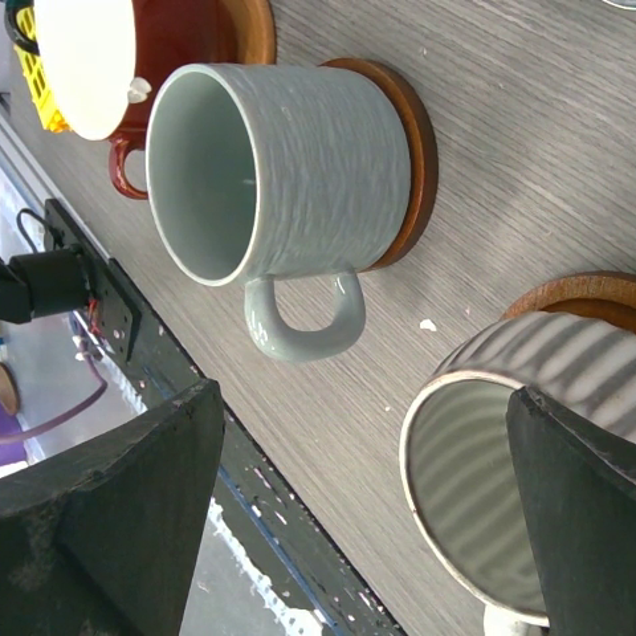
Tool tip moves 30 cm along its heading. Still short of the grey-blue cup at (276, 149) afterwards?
No
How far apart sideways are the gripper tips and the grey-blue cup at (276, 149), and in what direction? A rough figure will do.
3 cm left, more or less.
